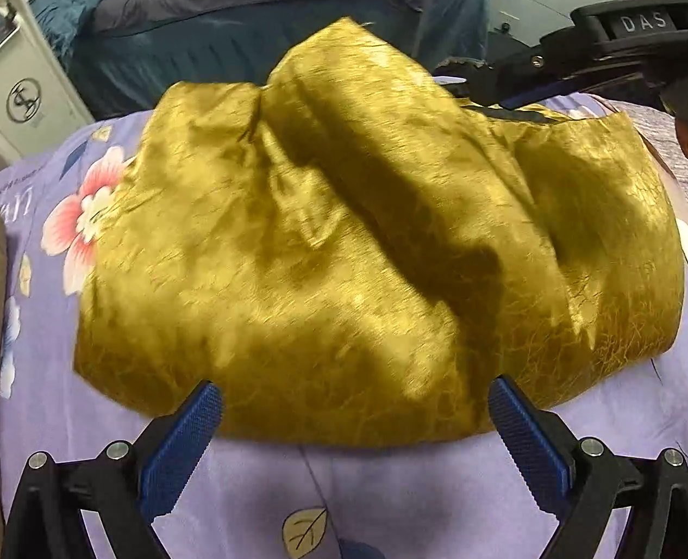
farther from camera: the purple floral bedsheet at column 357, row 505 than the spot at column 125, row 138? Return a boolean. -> false
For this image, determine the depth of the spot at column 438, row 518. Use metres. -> 0.178 metres, roughly.
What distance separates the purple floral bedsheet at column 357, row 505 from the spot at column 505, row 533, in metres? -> Estimated: 0.116 metres.
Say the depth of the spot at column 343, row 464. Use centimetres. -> Approximately 19.6 centimetres.
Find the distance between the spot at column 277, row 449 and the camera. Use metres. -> Roughly 0.200 metres from the viewpoint.
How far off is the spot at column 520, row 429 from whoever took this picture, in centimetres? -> It's roughly 8.3 centimetres from the lens.
